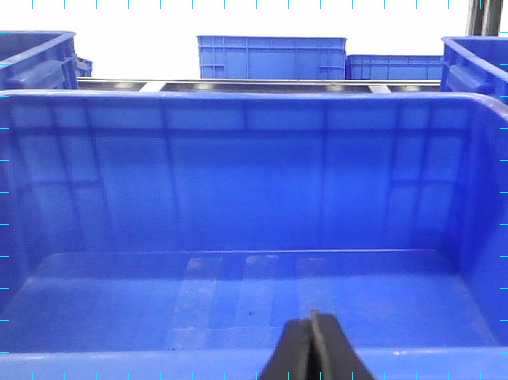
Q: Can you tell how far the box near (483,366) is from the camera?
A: ~152 millimetres
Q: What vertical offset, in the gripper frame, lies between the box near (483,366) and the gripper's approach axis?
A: down: 24 millimetres
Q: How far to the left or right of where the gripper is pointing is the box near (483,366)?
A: right: 54 millimetres
